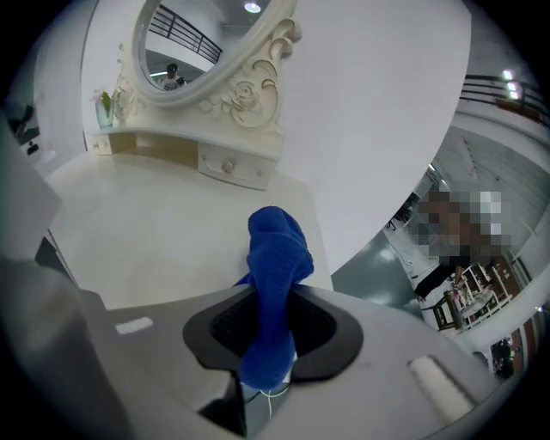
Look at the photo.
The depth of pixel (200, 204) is 8.3 in.
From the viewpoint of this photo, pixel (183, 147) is 12.3 in away.
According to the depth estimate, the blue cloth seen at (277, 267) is 3.6 in from the camera.
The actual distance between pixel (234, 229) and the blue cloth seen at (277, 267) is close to 5.0 in.
